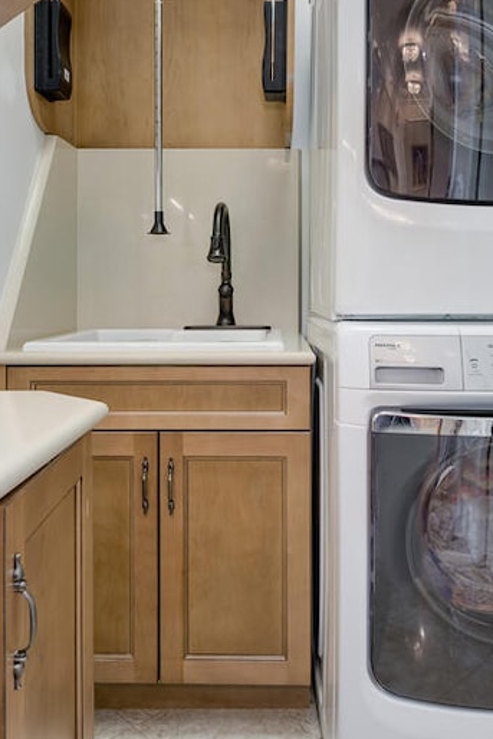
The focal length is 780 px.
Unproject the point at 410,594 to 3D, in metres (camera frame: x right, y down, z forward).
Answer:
(0.30, 0.41, 1.48)

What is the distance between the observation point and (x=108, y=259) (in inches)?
98.3

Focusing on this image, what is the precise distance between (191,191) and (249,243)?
0.25 meters

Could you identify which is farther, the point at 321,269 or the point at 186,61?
the point at 186,61

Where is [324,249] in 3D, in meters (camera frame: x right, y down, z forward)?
(0.18, -0.28, 1.74)

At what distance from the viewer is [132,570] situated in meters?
1.90

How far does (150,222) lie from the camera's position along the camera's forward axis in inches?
97.6

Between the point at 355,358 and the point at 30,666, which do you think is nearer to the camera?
the point at 30,666

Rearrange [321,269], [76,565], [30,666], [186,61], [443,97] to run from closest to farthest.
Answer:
[30,666] < [76,565] < [443,97] < [321,269] < [186,61]

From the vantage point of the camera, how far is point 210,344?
1.92 meters

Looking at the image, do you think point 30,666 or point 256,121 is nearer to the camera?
point 30,666

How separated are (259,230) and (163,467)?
3.03 ft

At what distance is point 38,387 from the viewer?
1836 millimetres

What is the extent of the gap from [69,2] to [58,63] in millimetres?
421

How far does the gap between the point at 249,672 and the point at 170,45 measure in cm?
184

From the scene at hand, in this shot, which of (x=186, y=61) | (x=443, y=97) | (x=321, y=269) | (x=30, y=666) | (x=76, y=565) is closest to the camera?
(x=30, y=666)

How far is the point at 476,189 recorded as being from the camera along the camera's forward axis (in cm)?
144

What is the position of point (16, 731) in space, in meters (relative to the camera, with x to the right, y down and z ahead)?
(-0.24, 0.37, 0.85)

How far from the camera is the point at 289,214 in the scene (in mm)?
2458

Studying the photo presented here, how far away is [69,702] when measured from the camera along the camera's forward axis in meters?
1.08

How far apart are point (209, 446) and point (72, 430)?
2.91ft

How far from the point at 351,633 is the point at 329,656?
0.64 feet

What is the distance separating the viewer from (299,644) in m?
1.91
